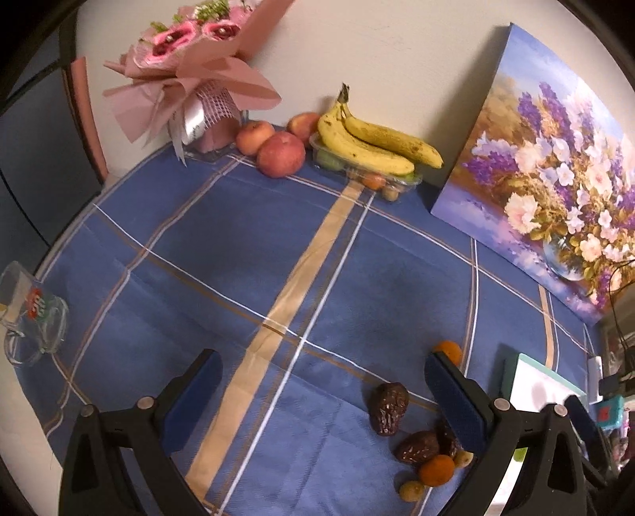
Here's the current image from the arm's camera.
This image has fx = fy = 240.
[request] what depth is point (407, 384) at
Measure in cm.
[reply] 22.7 cm from the camera.
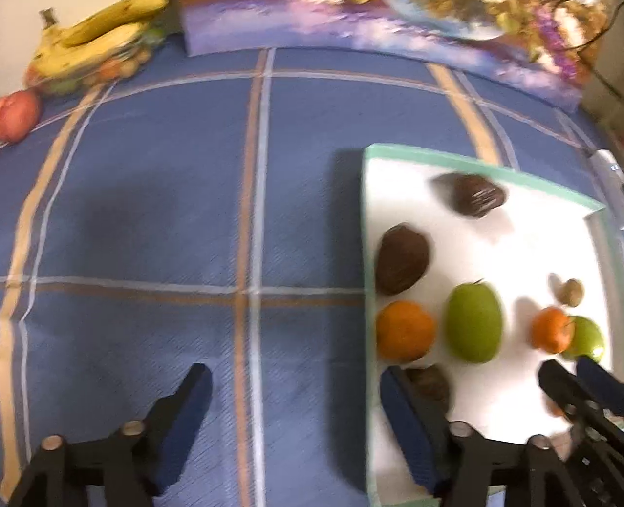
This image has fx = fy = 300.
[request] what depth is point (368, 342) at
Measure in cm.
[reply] 15.2 cm from the camera.
